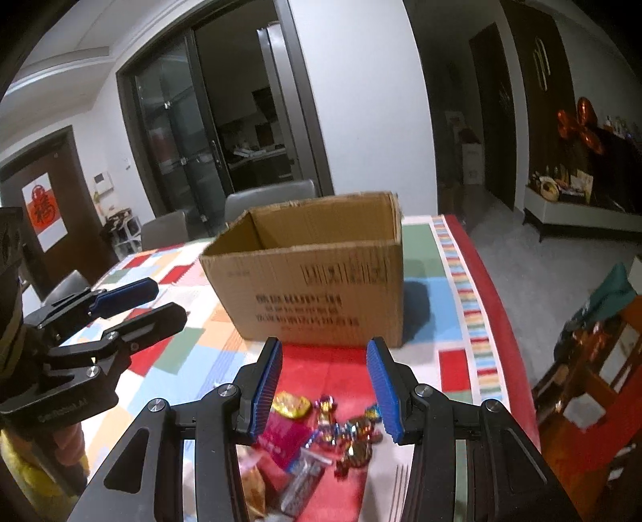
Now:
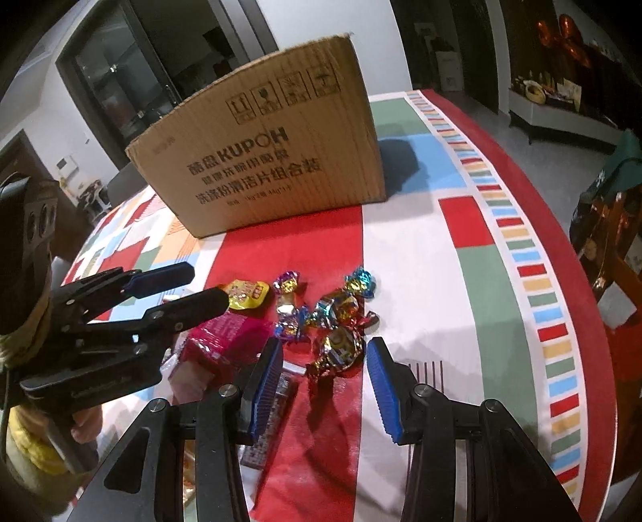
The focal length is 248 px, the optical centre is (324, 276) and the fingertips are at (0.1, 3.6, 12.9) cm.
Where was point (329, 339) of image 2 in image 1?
[350, 445]
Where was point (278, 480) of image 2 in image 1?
out of view
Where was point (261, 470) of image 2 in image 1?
[293, 518]
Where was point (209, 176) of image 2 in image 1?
[272, 307]
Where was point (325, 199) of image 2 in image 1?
[356, 342]
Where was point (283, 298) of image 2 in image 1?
[322, 415]
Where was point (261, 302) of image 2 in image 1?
[304, 413]
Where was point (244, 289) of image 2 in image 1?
[292, 402]
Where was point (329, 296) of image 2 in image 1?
[353, 419]
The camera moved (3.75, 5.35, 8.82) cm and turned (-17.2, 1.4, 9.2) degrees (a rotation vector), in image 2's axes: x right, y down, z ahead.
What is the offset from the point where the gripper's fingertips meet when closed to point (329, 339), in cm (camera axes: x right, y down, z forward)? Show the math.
In image 1: (350, 445)
Lens distortion: too large to triangulate
Depth ≈ 13.6 cm
Right of the camera = (x - centre x) × depth / focal length = (329 - 324) × 13.6 / 248 = 0.3 cm
Down from the camera = (y - centre y) × depth / focal length = (339 - 276) × 13.6 / 248 = 3.5 cm
Offset = (right, down, depth) - fingertips = (0.3, 3.5, 13.6) - (0.1, 3.6, 12.9) = (0.2, -0.1, 0.7) cm
Would closing now pinch that exact spot? maybe
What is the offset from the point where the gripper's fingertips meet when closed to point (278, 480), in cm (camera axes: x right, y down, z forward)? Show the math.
In image 1: out of view, so can't triangulate
Depth ≈ 11.1 cm
Right of the camera ≈ -2.8 cm
Down from the camera ≈ 12.4 cm
Offset = (right, down, depth) - fingertips = (-2.8, 12.4, 11.1) - (0.1, 3.6, 12.9) = (-2.9, 8.8, -1.8) cm
Would closing now pinch that exact spot? no
